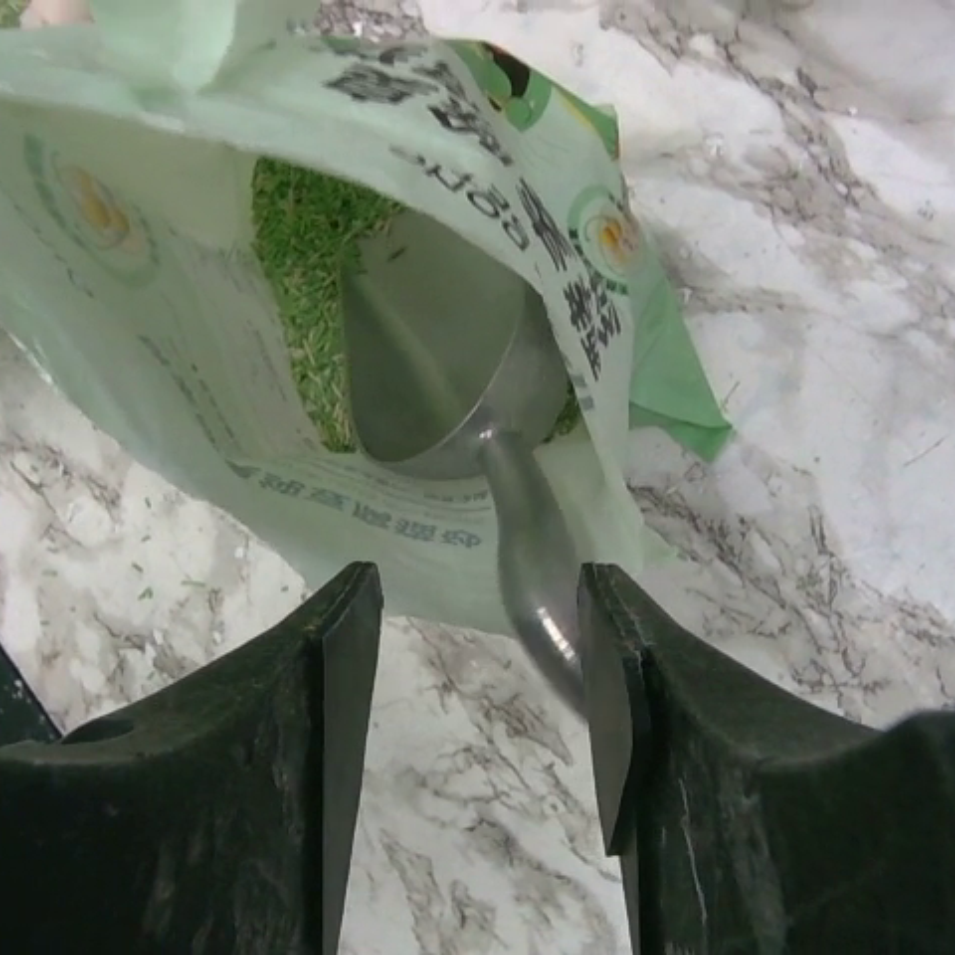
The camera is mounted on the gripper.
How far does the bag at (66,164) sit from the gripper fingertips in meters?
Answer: 0.163 metres.
